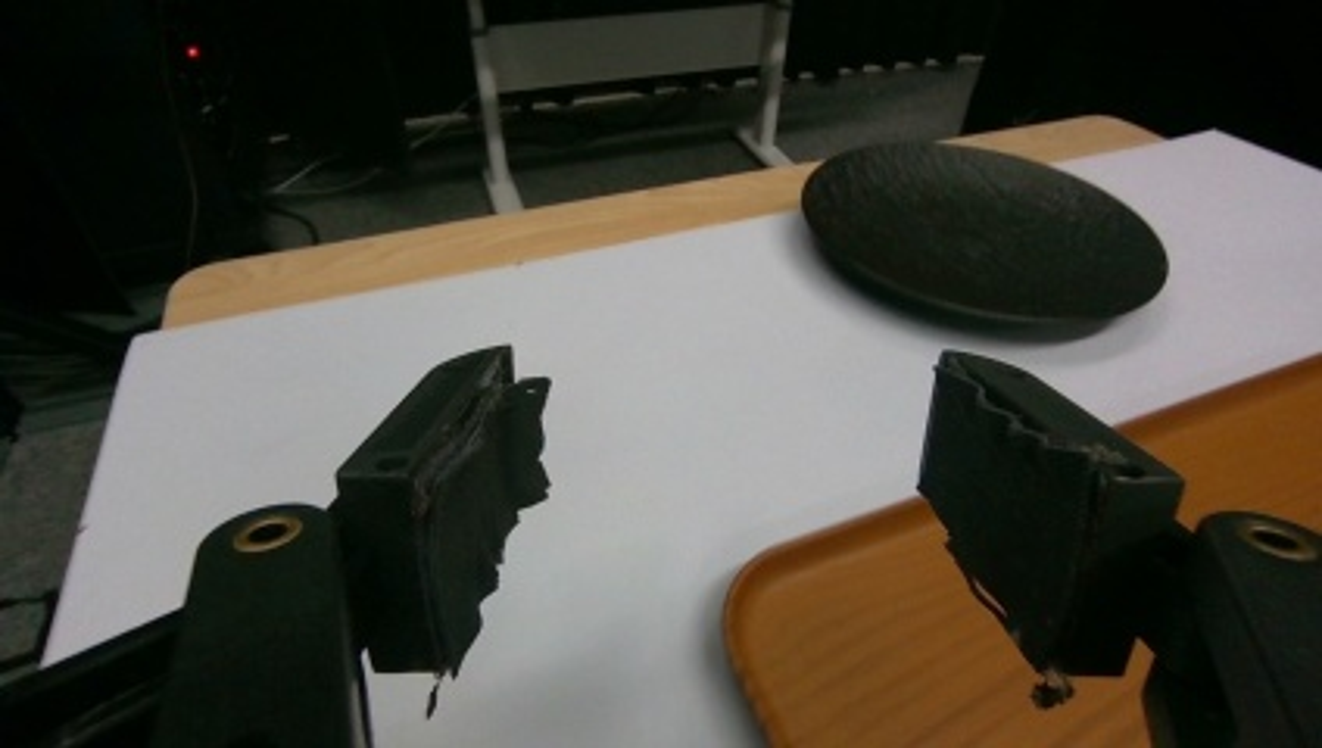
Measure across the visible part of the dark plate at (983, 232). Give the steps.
Real size ≈ 20.5 cm
Edge pixels: (804, 199), (1168, 268)
Apparent size = √((1168 − 804)² + (268 − 199)²) = 370 px
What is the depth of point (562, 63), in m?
1.662
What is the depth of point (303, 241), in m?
1.592
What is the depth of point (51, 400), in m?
1.190
